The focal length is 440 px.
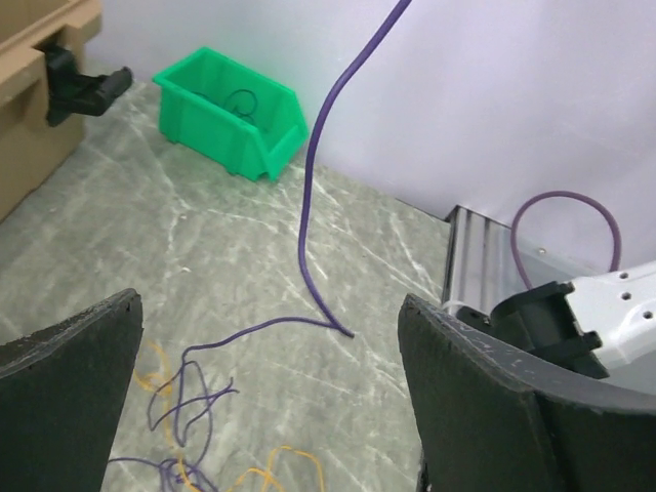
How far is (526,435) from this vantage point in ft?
0.235

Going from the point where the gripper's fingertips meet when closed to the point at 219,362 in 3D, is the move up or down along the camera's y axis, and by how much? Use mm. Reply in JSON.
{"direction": "down", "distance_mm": 89}

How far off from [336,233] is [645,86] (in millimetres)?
369

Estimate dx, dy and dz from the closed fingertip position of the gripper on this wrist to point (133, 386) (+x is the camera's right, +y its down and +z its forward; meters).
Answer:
(-0.144, 0.101, 0.211)

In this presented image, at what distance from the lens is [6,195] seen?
1.264 ft

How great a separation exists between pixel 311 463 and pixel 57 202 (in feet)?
1.193

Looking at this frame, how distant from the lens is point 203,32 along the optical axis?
0.584 meters

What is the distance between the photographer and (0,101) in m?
0.295

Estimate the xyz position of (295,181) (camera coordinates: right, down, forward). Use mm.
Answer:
(-44, -86, 593)

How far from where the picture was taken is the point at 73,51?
368mm

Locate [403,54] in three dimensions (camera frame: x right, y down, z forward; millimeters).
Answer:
(90, -231, 544)

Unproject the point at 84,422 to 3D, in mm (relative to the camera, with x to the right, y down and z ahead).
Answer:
(-59, 43, 101)

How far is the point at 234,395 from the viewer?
15.18 inches

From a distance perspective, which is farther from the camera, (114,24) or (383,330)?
(114,24)

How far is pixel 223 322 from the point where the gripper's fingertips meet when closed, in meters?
0.297

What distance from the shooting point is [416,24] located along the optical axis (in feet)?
1.698

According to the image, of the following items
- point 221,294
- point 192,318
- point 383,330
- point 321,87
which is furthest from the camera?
point 321,87

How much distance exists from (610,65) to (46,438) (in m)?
0.596

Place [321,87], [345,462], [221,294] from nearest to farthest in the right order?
1. [345,462]
2. [221,294]
3. [321,87]

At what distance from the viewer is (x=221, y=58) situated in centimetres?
58.3

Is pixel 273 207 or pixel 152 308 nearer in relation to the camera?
pixel 152 308

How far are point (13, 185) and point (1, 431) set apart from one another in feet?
1.349

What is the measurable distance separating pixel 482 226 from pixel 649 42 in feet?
0.917

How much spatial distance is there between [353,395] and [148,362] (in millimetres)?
193

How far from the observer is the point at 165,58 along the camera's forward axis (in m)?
0.625

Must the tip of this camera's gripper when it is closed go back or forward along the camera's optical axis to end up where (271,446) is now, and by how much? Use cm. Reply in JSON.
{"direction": "forward", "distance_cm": 22.2}

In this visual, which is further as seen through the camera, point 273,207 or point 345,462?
point 273,207
